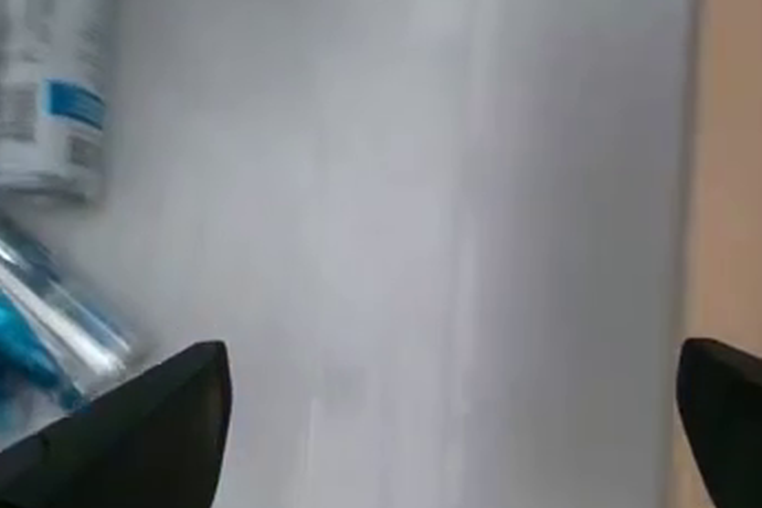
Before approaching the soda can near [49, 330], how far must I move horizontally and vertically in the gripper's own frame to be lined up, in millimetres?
166 mm left / 87 mm down.
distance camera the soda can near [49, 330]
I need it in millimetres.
327 mm.
